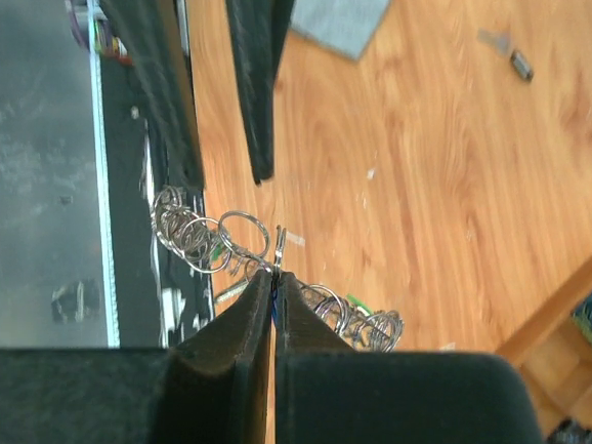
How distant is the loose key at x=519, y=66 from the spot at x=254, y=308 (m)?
About 0.640 meters, straight-line.

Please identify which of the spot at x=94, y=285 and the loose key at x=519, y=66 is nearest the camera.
It looks like the spot at x=94, y=285 is nearer.

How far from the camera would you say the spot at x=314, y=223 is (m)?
0.529 meters from the camera.

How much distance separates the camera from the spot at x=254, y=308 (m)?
That's 0.105 meters.

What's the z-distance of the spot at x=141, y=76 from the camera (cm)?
Somewhere near 9.5 centimeters.

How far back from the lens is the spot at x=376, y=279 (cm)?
52.7 centimeters, roughly.

